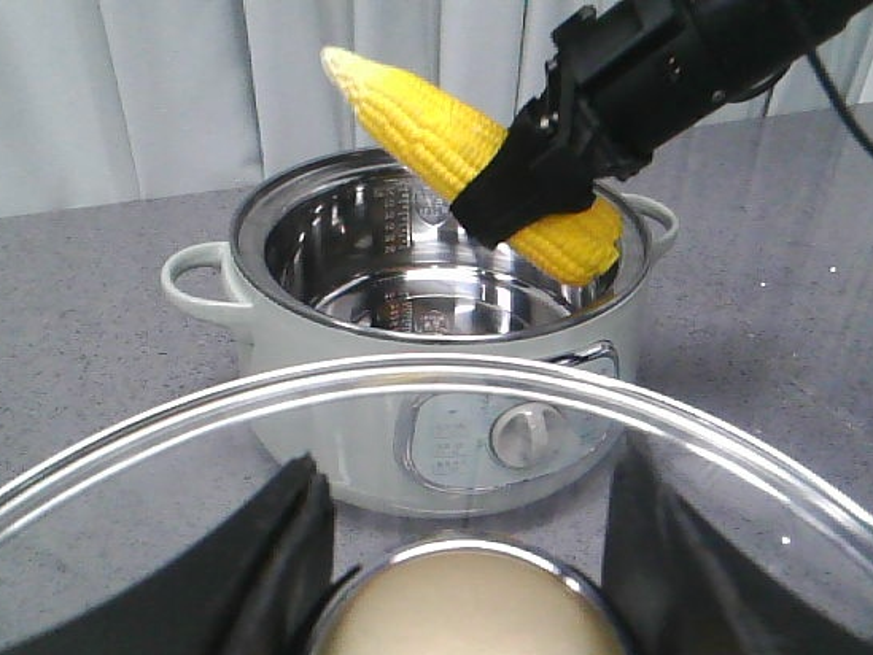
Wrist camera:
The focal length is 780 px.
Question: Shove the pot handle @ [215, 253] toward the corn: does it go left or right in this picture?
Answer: right

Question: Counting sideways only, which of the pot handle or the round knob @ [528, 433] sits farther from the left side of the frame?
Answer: the round knob

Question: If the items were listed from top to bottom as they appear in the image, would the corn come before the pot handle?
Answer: yes

